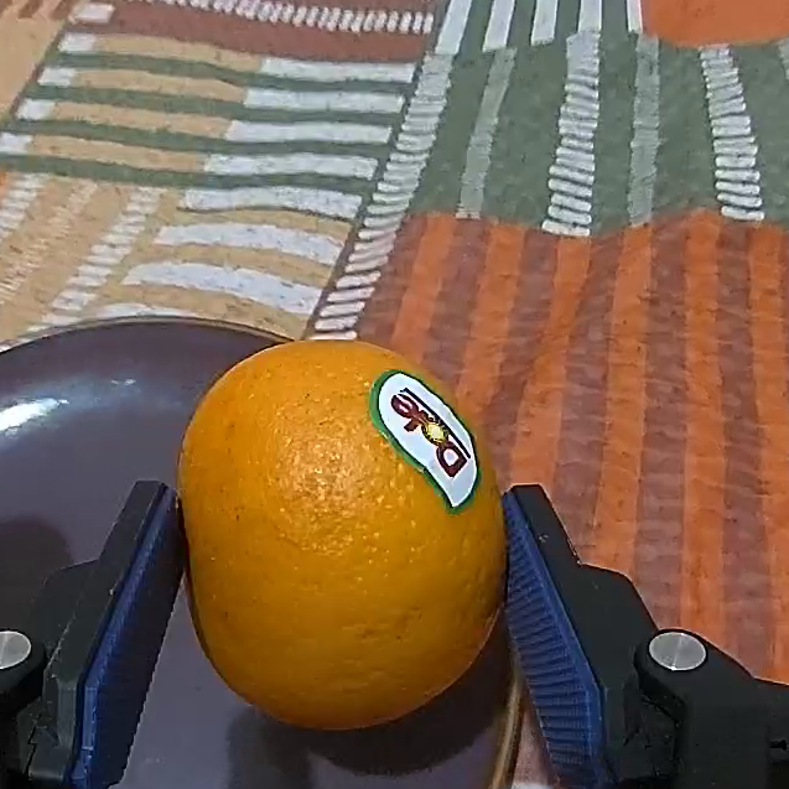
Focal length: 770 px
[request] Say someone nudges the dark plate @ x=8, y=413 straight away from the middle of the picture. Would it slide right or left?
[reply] left
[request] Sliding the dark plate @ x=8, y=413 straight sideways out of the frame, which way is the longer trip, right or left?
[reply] right
